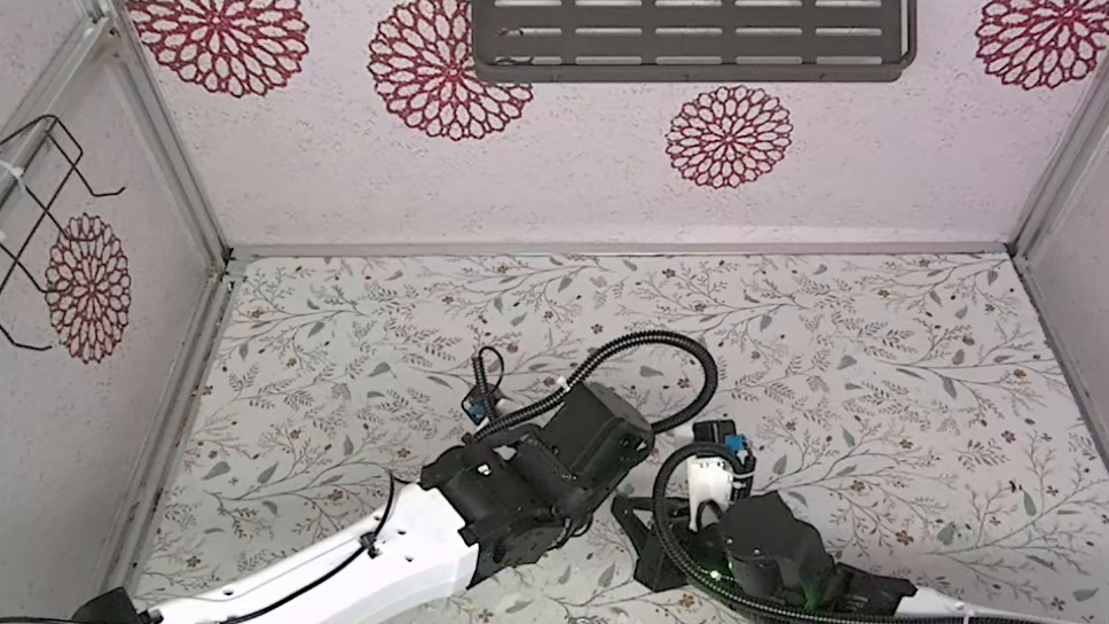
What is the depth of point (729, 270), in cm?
122.7
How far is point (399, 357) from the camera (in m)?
1.119
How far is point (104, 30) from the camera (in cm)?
95.0
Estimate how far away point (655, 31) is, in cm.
95.4
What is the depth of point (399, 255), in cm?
123.0
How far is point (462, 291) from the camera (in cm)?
119.1
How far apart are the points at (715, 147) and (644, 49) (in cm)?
24.5
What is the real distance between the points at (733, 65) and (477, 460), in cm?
58.8
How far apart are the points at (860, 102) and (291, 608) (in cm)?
93.8
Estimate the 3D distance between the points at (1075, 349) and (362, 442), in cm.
96.0
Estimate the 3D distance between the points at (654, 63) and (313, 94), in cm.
44.1
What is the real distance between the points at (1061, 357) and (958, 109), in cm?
37.3
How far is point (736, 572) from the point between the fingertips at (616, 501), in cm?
19.0
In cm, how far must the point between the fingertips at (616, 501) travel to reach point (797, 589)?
22.9
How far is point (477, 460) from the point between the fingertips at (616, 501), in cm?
26.5
